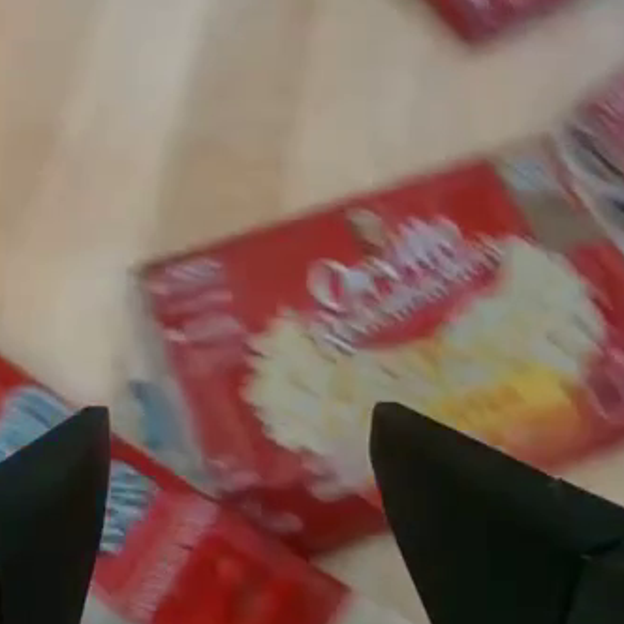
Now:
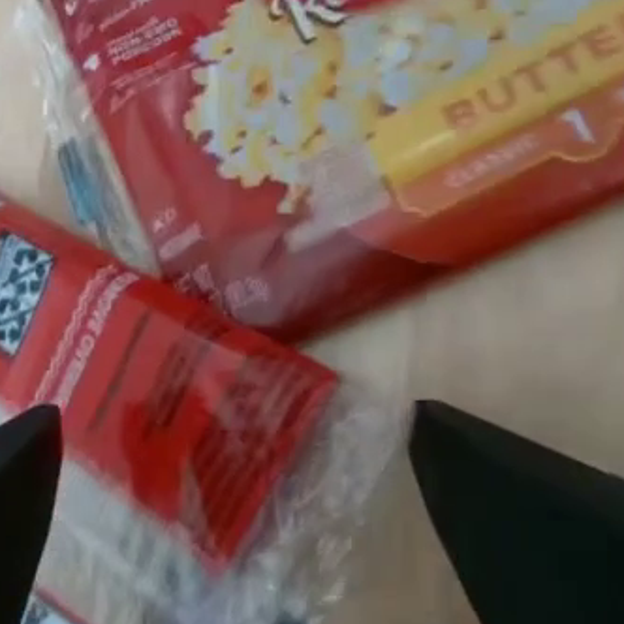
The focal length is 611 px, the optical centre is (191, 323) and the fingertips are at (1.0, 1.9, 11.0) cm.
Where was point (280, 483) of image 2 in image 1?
out of view
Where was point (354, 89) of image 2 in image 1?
[359, 399]
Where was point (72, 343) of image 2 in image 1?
[164, 551]
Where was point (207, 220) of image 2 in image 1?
[259, 467]
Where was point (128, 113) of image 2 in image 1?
[201, 378]
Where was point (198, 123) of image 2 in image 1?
[253, 397]
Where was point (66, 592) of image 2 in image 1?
out of view
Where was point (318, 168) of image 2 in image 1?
[337, 447]
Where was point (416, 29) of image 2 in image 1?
[396, 369]
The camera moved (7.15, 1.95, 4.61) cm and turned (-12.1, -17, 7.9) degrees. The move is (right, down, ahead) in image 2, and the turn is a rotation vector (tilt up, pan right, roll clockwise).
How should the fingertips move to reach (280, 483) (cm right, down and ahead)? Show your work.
Same point in image 1: out of view, so can't triangulate
Depth by eye ≈ 10.4 cm
Right of the camera = (x - centre x) · depth / focal length = (280 - 191) · 10.4 / 611 = 1.5 cm
Down from the camera = (y - centre y) · depth / focal length = (483 - 323) · 10.4 / 611 = 2.7 cm
From the fingertips = (right, down, depth) - fingertips = (1.5, 2.7, 10.4) - (1.0, 1.9, 11.0) = (0.5, 0.8, -0.6) cm
Between the fingers? yes
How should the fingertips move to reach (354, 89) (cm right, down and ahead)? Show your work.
Same point in image 1: (359, 399)
Lens distortion: small
Without the rotation = (359, 399) rotated by (12.1, 17, -7.9) degrees = (580, 229)
Parallax in x = 580 - 354 = 226 px
Pixels from centre = 580 - 191 = 389 px
Depth = (focal length · move right - pixels from centre · move ahead) / parallax = (611 · 7.15 - 389 · 4.61) / 226 = (4368.65 - 1793.29) / 226 = 2575.36 / 226 = 11.4 cm
Right of the camera = (x - centre x) · depth / focal length = (354 - 191) · 11.4 / 611 = 3.0 cm
Down from the camera = (y - centre y) · depth / focal length = (89 - 323) · 11.4 / 611 = -4.4 cm
From the fingertips = (right, down, depth) - fingertips = (3.0, -4.4, 11.4) - (1.0, 1.9, 11.0) = (2.0, -6.3, 0.4) cm
Between the fingers? no
